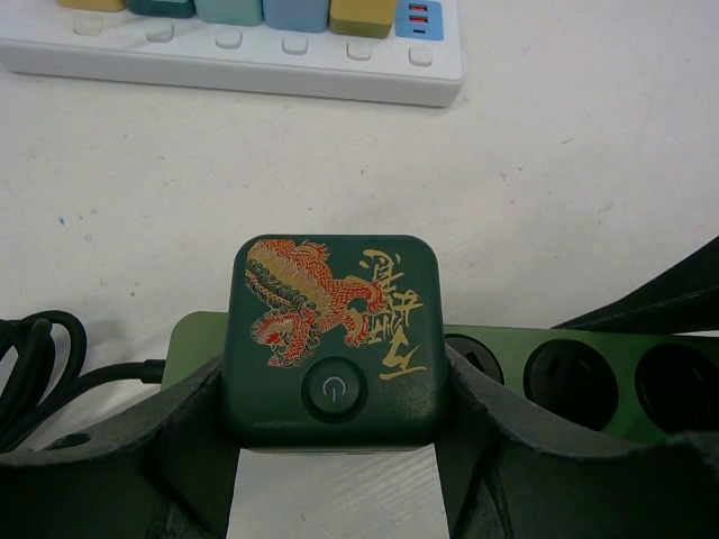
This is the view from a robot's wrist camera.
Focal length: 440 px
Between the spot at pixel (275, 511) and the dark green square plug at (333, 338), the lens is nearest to the dark green square plug at (333, 338).
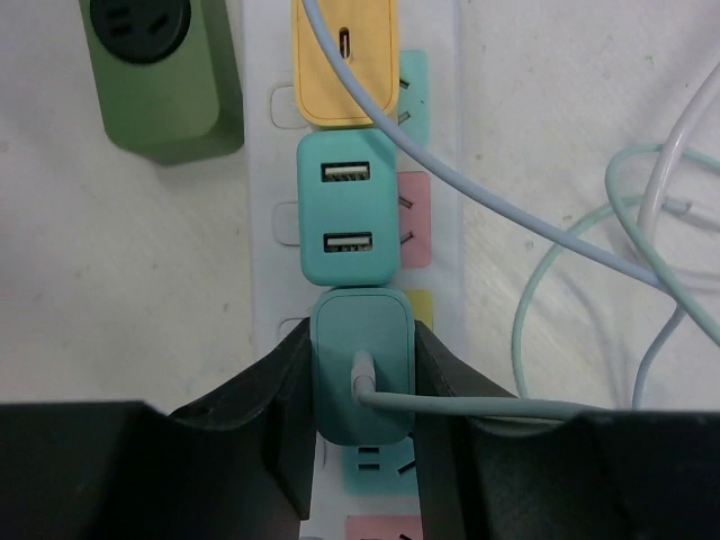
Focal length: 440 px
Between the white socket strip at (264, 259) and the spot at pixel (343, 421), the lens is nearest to the spot at pixel (343, 421).
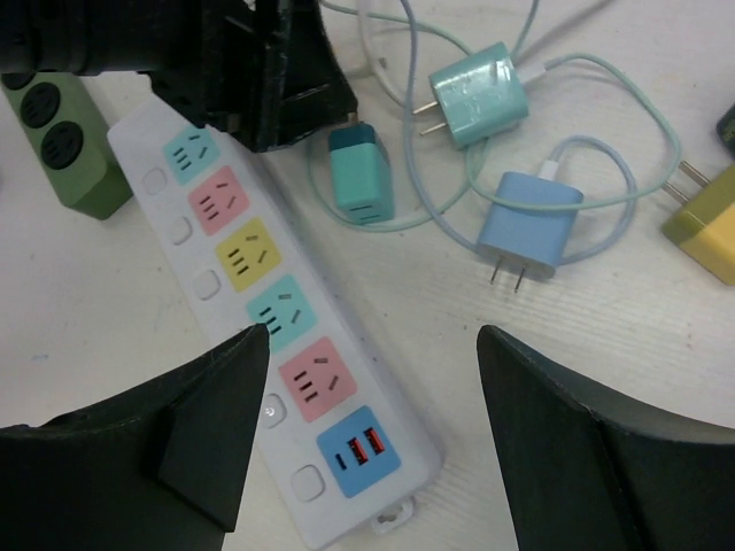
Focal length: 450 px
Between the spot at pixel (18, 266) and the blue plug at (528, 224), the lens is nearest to the blue plug at (528, 224).
